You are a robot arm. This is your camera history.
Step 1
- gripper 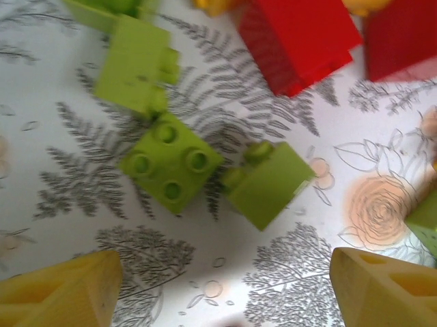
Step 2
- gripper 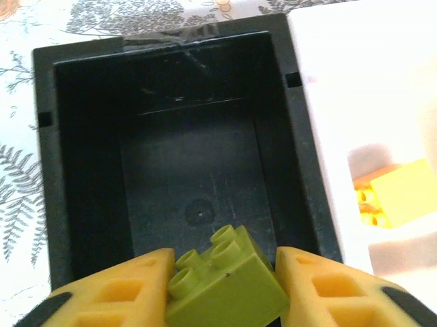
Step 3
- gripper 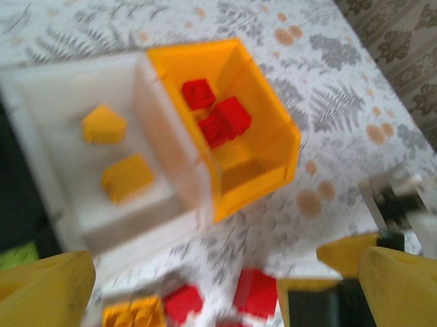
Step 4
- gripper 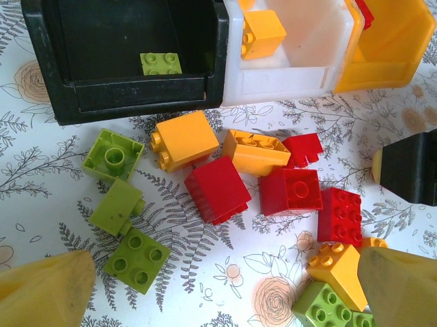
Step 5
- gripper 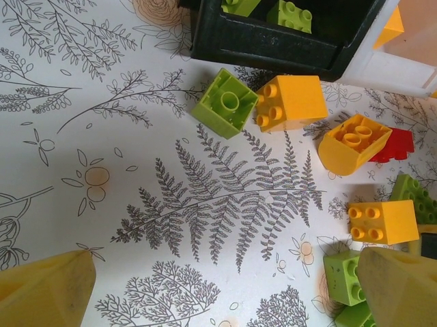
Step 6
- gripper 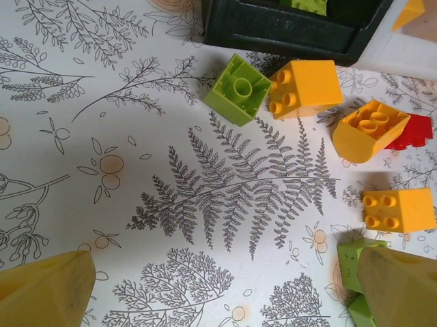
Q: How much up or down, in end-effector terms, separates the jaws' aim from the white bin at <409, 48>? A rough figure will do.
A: 6 cm up
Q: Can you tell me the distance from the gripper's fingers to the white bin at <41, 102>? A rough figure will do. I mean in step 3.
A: 23 cm
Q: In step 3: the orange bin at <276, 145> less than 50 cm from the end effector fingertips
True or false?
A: true
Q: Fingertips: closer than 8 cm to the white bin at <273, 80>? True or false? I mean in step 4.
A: false
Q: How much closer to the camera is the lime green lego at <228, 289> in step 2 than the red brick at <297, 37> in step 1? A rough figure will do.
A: 3 cm
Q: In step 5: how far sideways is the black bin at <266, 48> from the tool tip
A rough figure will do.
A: 3 cm to the right
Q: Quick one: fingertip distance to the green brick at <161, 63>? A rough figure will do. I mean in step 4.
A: 18 cm
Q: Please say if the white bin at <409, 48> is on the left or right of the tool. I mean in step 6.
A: right
